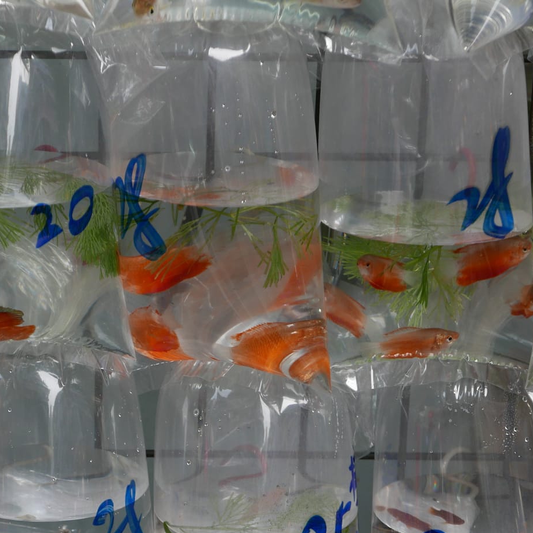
Along its longest axis, how long is the orange fish at (160, 270), in centimetres?

5.6cm

What's the camera's distance to the orange fish at (160, 270), in centimetres?

104.1cm

If you stretched a string from the orange fish at (160, 270) straight to the plastic bag filled with water at (46, 519), how long would it be, in centimetres?

16.7cm

